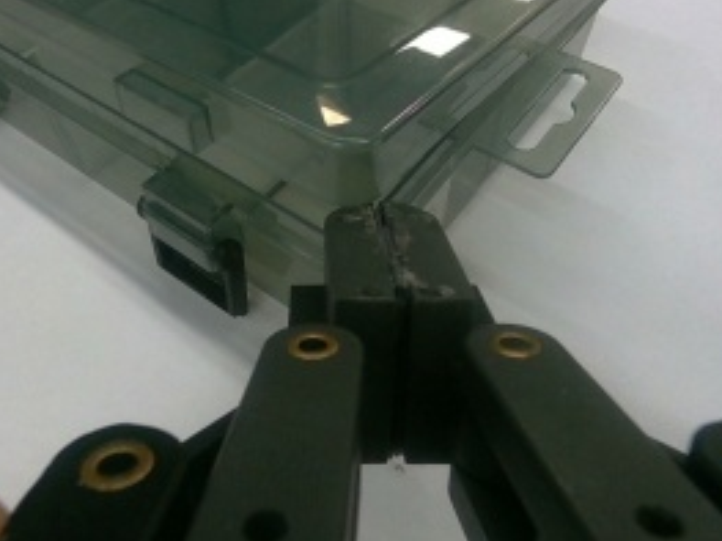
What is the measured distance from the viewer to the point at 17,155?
6.93 inches

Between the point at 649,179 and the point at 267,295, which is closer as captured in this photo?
the point at 267,295

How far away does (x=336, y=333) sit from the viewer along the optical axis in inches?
2.98

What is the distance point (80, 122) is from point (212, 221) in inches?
2.04

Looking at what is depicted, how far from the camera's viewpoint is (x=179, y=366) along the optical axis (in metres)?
0.135

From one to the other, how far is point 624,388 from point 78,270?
0.442ft

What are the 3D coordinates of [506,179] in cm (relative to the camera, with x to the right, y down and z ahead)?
(4.1, -2.6, 17.3)

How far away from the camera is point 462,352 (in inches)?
3.00

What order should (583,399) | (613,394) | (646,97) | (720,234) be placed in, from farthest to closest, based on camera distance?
(646,97) → (720,234) → (613,394) → (583,399)

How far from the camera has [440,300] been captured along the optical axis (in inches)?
3.12

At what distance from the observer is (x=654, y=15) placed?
0.725 ft

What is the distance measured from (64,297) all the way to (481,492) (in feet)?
0.379

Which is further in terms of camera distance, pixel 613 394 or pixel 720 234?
pixel 720 234

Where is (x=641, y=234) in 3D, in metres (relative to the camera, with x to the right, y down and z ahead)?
(0.074, -0.009, 0.160)

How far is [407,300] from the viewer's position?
0.264 feet

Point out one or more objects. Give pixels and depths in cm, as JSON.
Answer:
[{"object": "latch", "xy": [201, 232], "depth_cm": 12.0}]

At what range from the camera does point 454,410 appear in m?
0.082

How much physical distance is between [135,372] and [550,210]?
0.377ft
